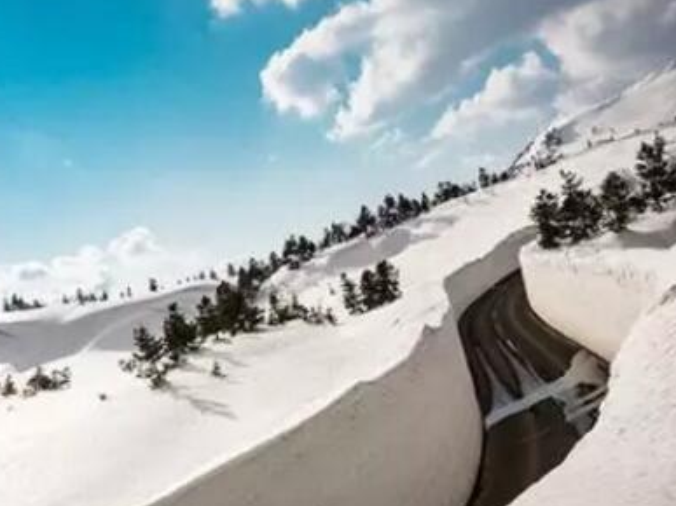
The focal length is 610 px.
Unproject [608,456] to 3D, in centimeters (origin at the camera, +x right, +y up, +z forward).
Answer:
(368, -285, 902)

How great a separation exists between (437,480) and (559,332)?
20134 millimetres

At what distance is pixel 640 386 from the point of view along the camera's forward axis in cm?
1174

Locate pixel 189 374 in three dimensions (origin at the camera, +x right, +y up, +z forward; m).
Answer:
(-5.54, -4.54, 22.12)

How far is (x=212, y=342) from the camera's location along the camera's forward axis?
92.5ft

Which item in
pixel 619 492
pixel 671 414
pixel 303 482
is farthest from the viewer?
pixel 303 482

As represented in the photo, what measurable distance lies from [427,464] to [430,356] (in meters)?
4.95

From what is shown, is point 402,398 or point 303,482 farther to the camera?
point 402,398

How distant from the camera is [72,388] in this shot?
24537 mm

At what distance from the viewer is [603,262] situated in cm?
2819

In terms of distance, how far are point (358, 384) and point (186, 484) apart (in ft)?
18.9

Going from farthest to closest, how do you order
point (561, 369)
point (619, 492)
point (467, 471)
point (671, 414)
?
point (561, 369)
point (467, 471)
point (671, 414)
point (619, 492)

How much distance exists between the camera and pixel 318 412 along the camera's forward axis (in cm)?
1397

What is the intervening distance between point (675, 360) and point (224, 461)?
28.0 feet

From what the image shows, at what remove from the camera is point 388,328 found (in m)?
28.3

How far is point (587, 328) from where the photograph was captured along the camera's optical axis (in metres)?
29.3

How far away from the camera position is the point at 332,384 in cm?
1978

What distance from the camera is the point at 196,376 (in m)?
21.8

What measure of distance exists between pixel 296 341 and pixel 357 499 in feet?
46.7

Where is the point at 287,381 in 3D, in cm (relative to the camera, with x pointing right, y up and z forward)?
(-179, -445, 2092)

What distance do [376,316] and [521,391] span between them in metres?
9.67

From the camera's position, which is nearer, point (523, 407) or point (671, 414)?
point (671, 414)

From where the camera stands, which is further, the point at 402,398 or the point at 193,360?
the point at 193,360
